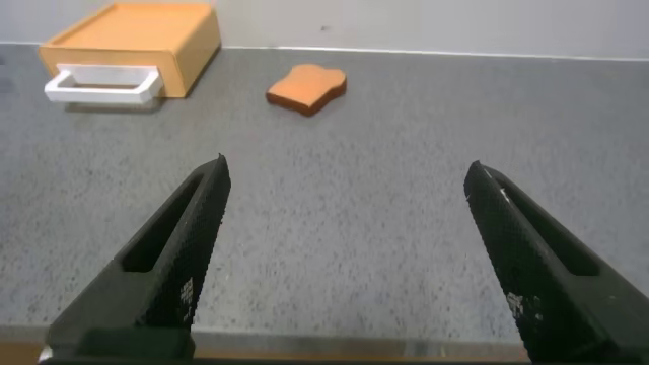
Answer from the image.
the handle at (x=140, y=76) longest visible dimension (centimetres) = 15.5
